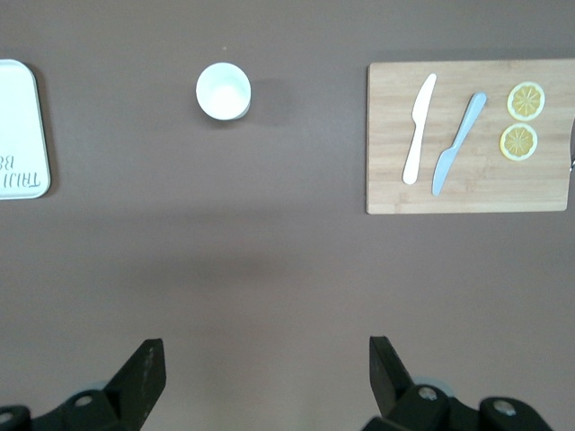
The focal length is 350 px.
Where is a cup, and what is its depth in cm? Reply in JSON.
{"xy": [222, 87], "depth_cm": 52.5}
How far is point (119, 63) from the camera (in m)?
0.561
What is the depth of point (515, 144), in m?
0.568
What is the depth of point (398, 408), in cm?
10.0
